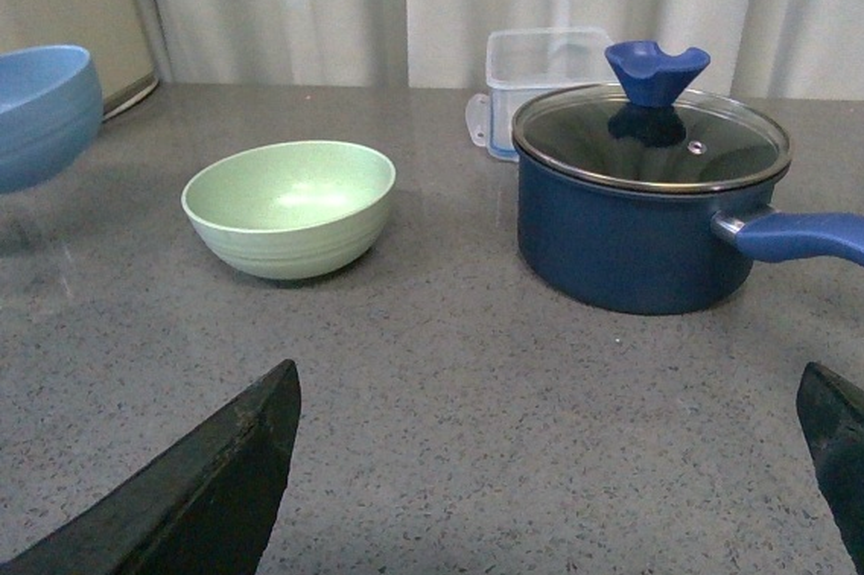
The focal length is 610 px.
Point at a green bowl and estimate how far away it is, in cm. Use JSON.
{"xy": [295, 210], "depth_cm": 44.0}
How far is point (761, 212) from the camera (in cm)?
31.7
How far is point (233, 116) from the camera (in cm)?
66.2
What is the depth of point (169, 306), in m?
0.363
